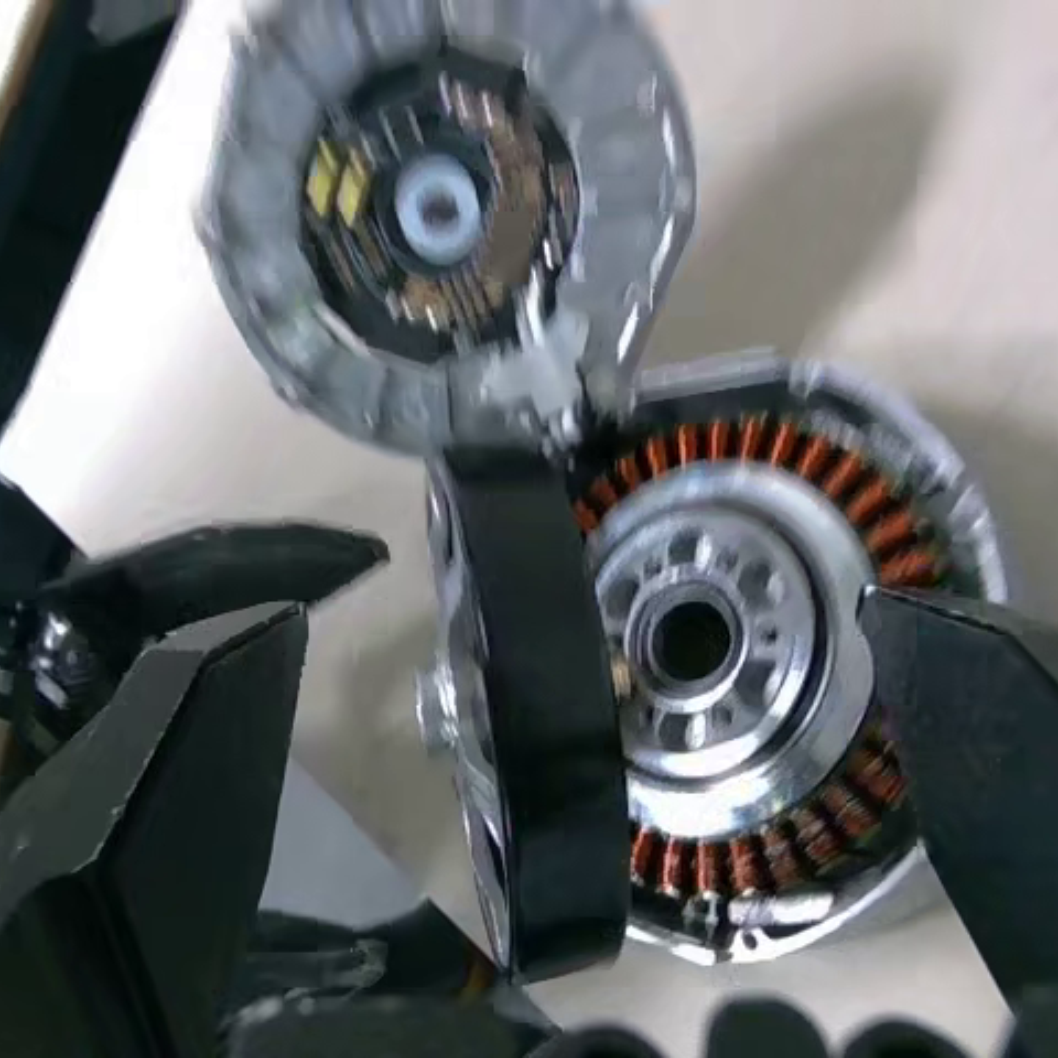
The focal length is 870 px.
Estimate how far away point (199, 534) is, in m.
0.21
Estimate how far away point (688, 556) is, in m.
0.15
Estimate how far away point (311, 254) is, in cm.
15.6
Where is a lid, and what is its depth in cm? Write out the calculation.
Location: (452, 197)
Edges: (203, 227), (688, 227)
Apparent size = 688 − 203 = 485 px
Physical size ≈ 8.6 cm
Distance = focal length × physical size / apparent size = 870 × 8.6 / 485 = 15.4 cm
